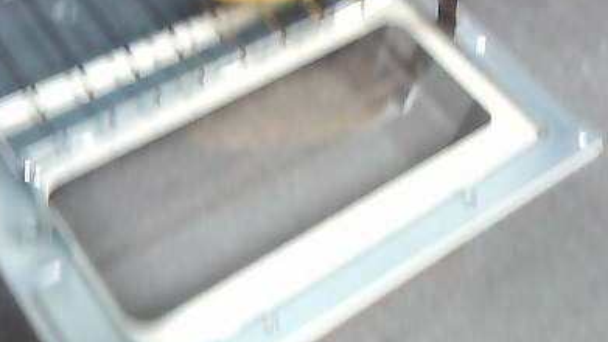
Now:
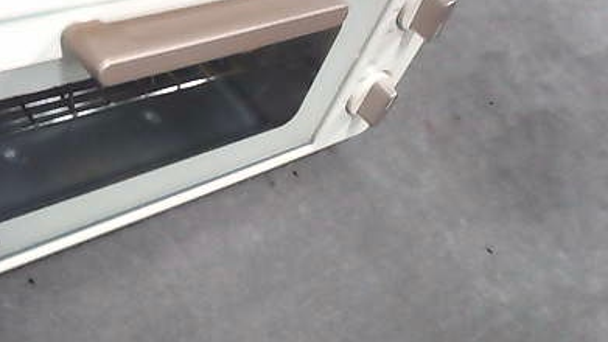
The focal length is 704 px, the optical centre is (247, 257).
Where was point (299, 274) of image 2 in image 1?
[397, 122]
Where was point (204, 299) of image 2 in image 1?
[286, 158]
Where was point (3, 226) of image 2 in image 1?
[45, 85]
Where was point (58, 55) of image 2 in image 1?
out of view
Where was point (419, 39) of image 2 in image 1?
out of view
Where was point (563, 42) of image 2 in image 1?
out of view
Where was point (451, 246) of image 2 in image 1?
[589, 75]
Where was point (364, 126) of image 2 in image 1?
out of view
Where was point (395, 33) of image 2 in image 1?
out of view
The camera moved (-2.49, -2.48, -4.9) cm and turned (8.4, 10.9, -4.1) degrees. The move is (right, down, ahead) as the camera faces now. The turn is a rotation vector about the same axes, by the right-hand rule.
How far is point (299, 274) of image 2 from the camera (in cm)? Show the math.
Match in image 1: (397, 122)
Lens distortion: small
Corrected for the turn = (397, 122) rotated by (-8.4, -10.9, 4.1) degrees = (265, 235)
Shift in y = 235 - 274 = -39 px
Pixels from centre = 235 - 257 = -22 px
Depth = (focal length * move down - pixels from centre * move ahead) / shift = (704 * (-2.48) - (-22) * (-4.9)) / (-39) = (-1745.92 - 107.8) / (-39) = -1853.72 / (-39) = 47.5 cm
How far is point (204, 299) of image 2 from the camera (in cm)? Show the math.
Match in image 1: (286, 158)
Lens distortion: small
Corrected for the turn = (286, 158) rotated by (-8.4, -10.9, 4.1) degrees = (155, 260)
Shift in x = 155 - 204 = -49 px
Pixels from centre = 155 - 247 = -92 px
Depth = (focal length * move right - pixels from centre * move ahead) / shift = (704 * (-2.49) - (-92) * (-4.9)) / (-49) = (-1752.96 - 450.8) / (-49) = -2203.76 / (-49) = 45.0 cm
